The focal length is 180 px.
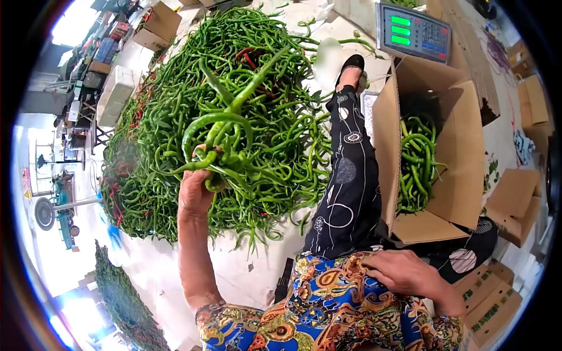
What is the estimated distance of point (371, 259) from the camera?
275 millimetres

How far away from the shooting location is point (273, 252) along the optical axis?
2.497 ft

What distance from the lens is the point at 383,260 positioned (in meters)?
0.25

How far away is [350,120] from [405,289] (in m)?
0.36

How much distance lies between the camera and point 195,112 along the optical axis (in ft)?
1.99

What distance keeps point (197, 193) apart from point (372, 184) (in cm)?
34.0

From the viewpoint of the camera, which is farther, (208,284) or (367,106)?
(367,106)

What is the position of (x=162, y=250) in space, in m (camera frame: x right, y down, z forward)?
(-0.845, 0.496, 0.935)

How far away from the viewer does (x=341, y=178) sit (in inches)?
13.49

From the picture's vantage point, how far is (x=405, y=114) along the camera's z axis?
39.1 cm

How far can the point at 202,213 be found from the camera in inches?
12.36

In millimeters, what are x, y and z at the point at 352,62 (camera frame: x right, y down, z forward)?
(254, -444, 554)

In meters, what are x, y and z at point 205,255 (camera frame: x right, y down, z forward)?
(-0.168, 0.162, 0.320)

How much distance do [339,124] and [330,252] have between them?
29.6cm

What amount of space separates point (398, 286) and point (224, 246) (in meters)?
0.81

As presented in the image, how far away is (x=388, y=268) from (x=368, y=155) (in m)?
0.21

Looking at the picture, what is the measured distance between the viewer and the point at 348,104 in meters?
0.42

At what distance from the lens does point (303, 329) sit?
0.650ft

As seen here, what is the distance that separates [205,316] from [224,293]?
82.1cm

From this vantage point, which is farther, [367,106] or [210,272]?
[367,106]
